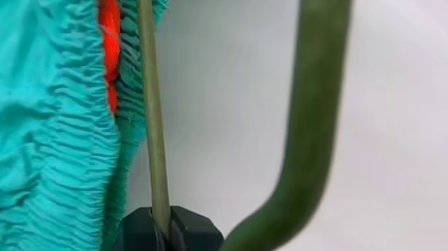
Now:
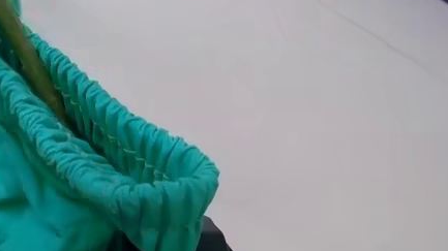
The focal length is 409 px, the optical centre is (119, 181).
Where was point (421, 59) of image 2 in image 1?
out of view
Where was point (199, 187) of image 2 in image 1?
moved
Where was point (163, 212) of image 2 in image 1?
moved
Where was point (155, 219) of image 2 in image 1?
moved
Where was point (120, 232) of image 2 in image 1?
on the gripper
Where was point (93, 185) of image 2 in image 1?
moved
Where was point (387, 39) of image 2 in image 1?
out of view
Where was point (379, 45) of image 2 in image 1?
out of view
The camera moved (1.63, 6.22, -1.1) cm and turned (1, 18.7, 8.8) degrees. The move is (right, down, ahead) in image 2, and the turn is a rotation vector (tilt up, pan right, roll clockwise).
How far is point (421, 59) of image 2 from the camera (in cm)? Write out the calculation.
In image 1: out of view, so can't triangulate
Estimated depth ≈ 32.7 cm
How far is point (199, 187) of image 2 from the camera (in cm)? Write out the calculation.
In image 1: it moved, so can't triangulate
Estimated depth ≈ 6.3 cm
